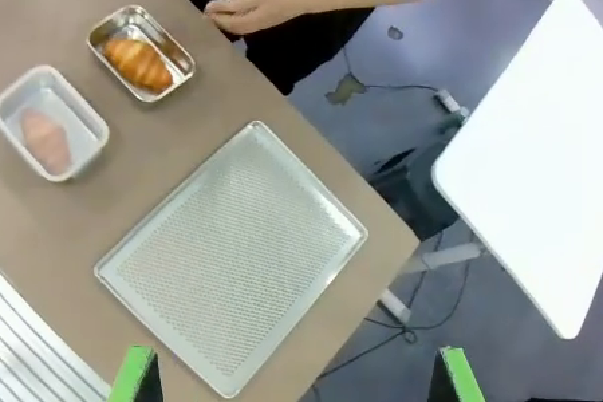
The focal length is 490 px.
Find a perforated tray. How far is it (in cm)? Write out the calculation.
Pixel: (221, 271)
Edge pixels: (158, 338), (316, 179)
Apparent span = sqrt((316 - 158)^2 + (338 - 179)^2) = 224 px
True span ≈ 40.4 cm
Distance from the camera = focal length * true span / apparent span = 490 * 40.4 / 224 = 88.4 cm
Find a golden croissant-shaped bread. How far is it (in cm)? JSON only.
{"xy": [136, 58], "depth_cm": 78.4}
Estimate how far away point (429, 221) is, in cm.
157.0
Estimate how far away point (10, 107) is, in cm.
71.0
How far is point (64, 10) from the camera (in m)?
0.80
